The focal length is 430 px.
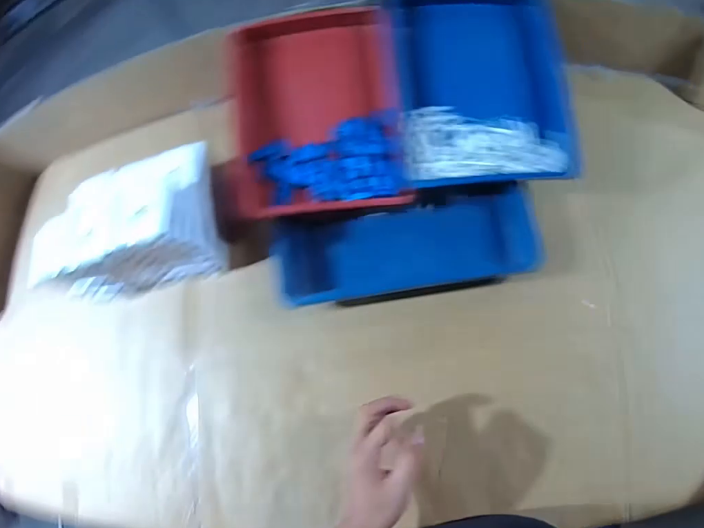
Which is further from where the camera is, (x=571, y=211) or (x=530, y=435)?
(x=571, y=211)

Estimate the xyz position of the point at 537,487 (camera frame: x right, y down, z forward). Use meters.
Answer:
(0.233, 0.275, 0.443)

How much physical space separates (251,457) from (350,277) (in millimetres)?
288

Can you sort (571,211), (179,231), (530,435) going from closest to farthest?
(530,435), (179,231), (571,211)

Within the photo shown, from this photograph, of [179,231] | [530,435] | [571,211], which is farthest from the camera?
[571,211]

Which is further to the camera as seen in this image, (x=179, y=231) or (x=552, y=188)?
(x=552, y=188)

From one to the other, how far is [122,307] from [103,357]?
3.66 inches

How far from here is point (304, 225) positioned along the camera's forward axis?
2.013 ft

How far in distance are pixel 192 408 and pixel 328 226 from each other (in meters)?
0.33

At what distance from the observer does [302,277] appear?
0.60m

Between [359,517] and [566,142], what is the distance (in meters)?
0.55

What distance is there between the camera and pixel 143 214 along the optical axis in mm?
500

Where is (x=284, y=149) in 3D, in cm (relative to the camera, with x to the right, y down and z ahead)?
(-9.7, -16.5, 59.0)

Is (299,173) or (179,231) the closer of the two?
(179,231)

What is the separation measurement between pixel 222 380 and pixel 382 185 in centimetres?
35.6

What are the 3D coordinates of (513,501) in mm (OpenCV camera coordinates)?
(202, 292, 443)

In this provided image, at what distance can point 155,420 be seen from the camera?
576 mm

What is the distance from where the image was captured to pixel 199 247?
1.864 feet

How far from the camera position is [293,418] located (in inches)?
21.41

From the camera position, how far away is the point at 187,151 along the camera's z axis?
60.1 centimetres

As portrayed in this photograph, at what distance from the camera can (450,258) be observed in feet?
1.89

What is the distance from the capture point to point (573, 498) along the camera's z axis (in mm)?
425

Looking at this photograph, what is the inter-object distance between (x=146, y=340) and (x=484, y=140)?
59.3 cm
